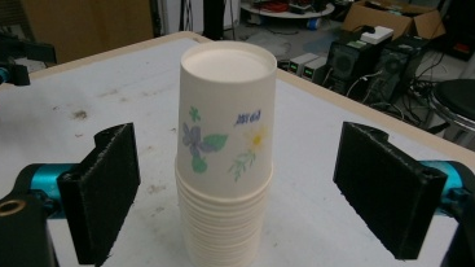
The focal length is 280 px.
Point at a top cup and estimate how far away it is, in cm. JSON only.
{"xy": [223, 162], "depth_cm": 16.4}
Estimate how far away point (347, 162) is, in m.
0.10
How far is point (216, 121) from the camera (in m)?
0.15
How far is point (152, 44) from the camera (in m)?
0.67
